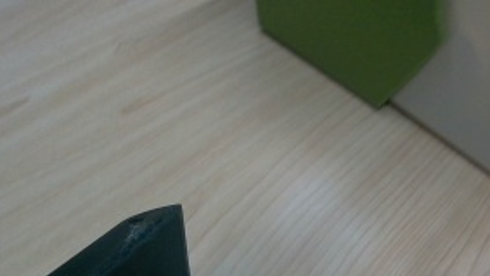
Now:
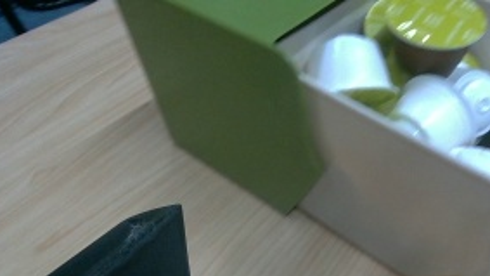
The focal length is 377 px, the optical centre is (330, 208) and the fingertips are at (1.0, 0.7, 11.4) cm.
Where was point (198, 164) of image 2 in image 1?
[285, 52]
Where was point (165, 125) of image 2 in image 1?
[254, 11]
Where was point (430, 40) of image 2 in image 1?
out of view
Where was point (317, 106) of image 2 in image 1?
out of view
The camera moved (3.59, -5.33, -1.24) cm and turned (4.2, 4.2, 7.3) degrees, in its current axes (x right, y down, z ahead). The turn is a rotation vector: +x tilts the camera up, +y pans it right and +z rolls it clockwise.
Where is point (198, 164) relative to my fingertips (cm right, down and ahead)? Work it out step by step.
Match in image 1: (285, 52)
Lens distortion: small
Corrected for the turn = (285, 52) rotated by (-4.2, -4.2, -7.3) degrees = (241, 90)
Disparity in y = 90 - 164 = -74 px
Pixels from centre = 90 - 208 = -118 px
Depth = (focal length * move down - pixels from centre * move ahead) / disparity = (377 * (-5.33) - (-118) * (-1.24)) / (-74) = (-2009.41 - 146.32) / (-74) = -2155.73 / (-74) = 29.1 cm
Right of the camera = (x - centre x) * depth / focal length = (198 - 330) * 29.1 / 377 = -10.2 cm
Down from the camera = (y - centre y) * depth / focal length = (164 - 208) * 29.1 / 377 = -3.4 cm
Offset = (right, down, depth) - fingertips = (-10.2, -3.4, 29.1) - (1.0, 0.7, 11.4) = (-11.2, -4.1, 17.7) cm
Would the fingertips close on that exact spot? no
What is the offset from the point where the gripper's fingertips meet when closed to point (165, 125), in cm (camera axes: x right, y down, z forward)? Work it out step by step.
Match in image 1: (254, 11)
Lens distortion: small
Corrected for the turn = (254, 11) rotated by (-4.2, -4.2, -7.3) degrees = (205, 54)
Disparity in y = 54 - 125 = -71 px
Pixels from centre = 54 - 208 = -154 px
Depth = (focal length * move down - pixels from centre * move ahead) / disparity = (377 * (-5.33) - (-154) * (-1.24)) / (-71) = (-2009.41 - 190.96) / (-71) = -2200.37 / (-71) = 31.0 cm
Right of the camera = (x - centre x) * depth / focal length = (165 - 330) * 31.0 / 377 = -13.6 cm
Down from the camera = (y - centre y) * depth / focal length = (125 - 208) * 31.0 / 377 = -6.8 cm
Offset = (right, down, depth) - fingertips = (-13.6, -6.8, 31.0) - (1.0, 0.7, 11.4) = (-14.6, -7.5, 19.6) cm
Would the fingertips close on that exact spot? no
